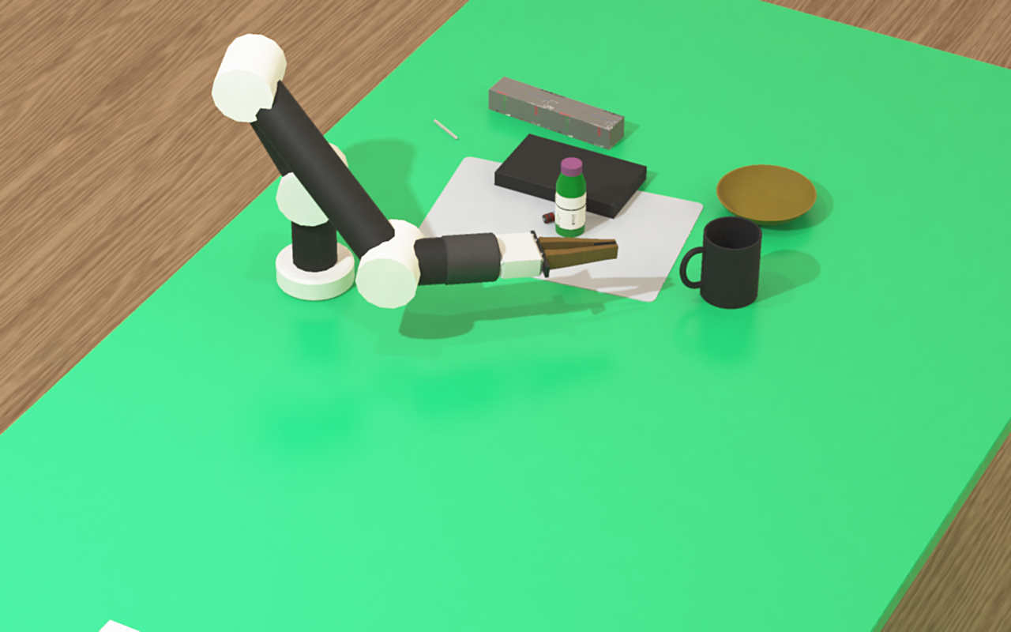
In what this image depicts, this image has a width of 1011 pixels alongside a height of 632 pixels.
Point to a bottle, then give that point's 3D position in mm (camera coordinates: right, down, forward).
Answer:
(570, 199), at (93, -167, 4374)

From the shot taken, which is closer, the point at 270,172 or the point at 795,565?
the point at 795,565

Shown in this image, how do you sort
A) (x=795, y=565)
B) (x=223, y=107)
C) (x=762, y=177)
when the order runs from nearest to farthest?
(x=795, y=565) < (x=223, y=107) < (x=762, y=177)

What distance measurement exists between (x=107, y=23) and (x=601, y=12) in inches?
69.17

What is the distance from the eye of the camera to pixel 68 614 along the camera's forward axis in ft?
12.334

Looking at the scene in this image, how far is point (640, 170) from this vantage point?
4.512m

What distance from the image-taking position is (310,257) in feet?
14.001

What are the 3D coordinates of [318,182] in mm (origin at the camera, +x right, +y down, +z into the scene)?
(-252, -179, 4116)

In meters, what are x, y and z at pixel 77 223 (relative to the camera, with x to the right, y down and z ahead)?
(-0.812, -0.176, 5.788)

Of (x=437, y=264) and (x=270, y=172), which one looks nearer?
(x=437, y=264)

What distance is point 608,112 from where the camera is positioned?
15.150 ft

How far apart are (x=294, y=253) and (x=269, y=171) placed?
1.673 meters

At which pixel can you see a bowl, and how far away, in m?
(766, 193), 4.505 m

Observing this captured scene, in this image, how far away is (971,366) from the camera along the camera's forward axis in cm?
418.0

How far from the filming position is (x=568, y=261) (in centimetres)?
419.1

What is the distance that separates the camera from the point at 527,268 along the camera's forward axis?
4164 millimetres

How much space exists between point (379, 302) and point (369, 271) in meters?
0.053

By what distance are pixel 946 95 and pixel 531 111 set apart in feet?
2.138

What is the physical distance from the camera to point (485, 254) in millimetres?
4145
